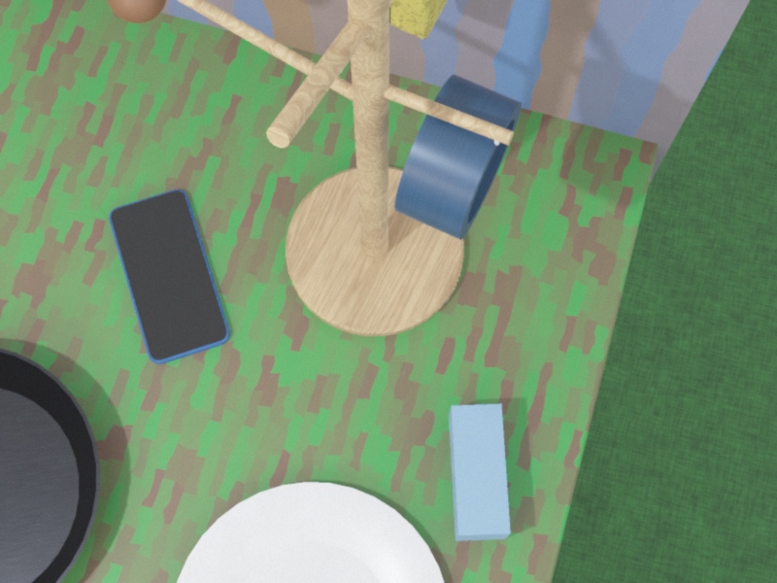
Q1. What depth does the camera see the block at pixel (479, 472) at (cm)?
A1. 98.3 centimetres

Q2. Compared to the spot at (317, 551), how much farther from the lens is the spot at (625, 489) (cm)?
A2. 89.1 centimetres

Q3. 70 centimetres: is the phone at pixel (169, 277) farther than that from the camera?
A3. yep

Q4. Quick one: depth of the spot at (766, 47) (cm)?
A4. 212.1 centimetres

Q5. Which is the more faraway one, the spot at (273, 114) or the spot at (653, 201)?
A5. the spot at (653, 201)

